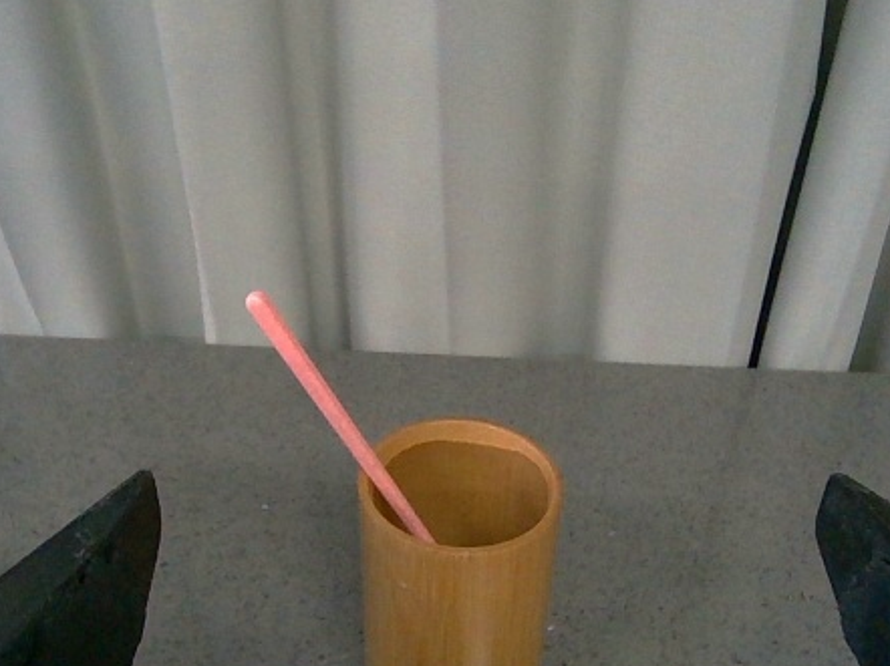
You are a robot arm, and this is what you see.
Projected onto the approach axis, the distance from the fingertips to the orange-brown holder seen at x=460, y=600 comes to 13 cm.
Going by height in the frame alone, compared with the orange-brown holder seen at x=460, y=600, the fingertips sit higher.
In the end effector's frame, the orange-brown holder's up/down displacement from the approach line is 17 cm down.
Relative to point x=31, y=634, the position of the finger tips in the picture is higher.
